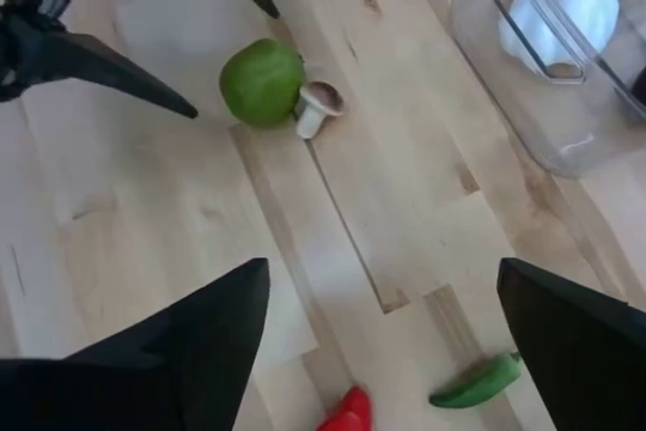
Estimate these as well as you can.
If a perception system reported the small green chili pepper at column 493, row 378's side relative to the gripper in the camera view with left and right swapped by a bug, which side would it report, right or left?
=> left
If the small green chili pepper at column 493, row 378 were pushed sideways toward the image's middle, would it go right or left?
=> left
